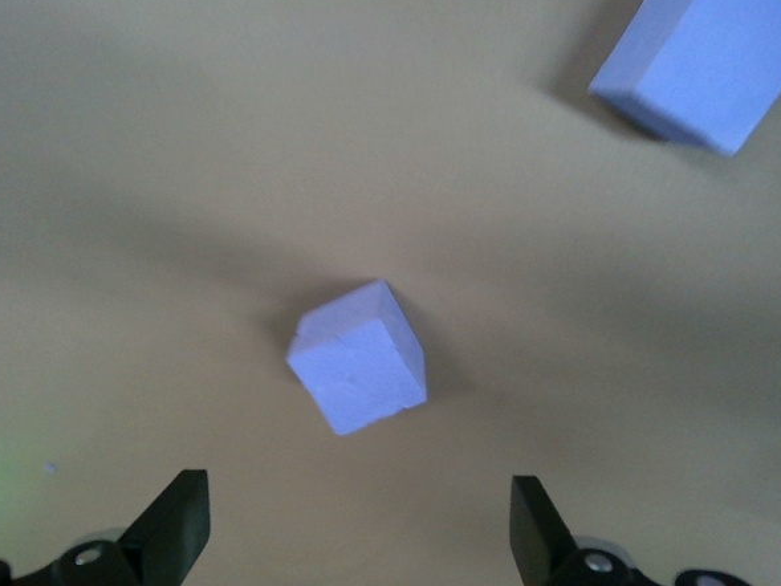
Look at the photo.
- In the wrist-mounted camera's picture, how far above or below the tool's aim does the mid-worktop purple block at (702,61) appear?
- up 0.162 m
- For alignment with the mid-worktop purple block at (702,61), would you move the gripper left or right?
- right
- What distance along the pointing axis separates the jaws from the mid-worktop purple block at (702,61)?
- 0.072 m
